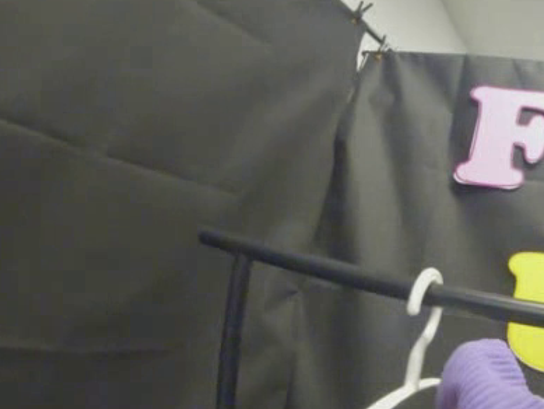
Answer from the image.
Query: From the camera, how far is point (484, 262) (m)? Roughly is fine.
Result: About 0.91 m
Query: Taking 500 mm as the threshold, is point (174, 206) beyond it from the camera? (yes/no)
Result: Yes
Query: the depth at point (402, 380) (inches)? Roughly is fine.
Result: About 35 in
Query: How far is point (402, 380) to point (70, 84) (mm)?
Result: About 941 mm
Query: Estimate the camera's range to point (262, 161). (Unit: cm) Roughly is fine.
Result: About 107 cm
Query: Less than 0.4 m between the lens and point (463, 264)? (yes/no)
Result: No
